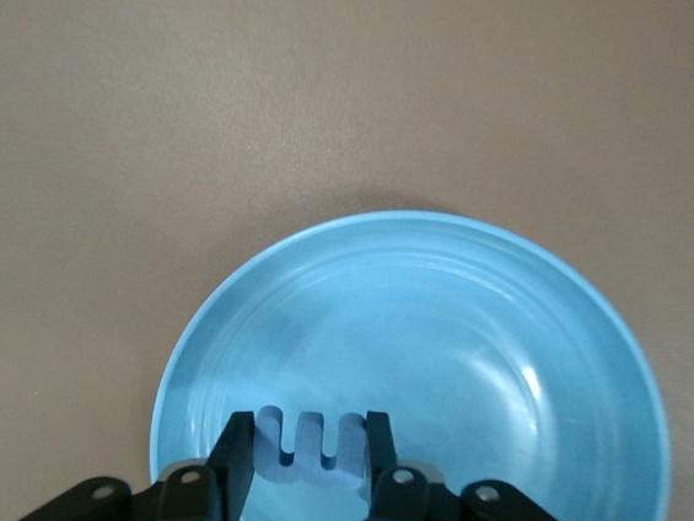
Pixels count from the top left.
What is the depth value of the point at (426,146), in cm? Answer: 20.1
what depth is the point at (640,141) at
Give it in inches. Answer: 7.8
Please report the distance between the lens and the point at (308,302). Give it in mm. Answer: 194
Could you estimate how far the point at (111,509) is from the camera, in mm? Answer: 102
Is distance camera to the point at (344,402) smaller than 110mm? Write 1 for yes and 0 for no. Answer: 0
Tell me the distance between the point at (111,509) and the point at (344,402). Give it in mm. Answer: 110
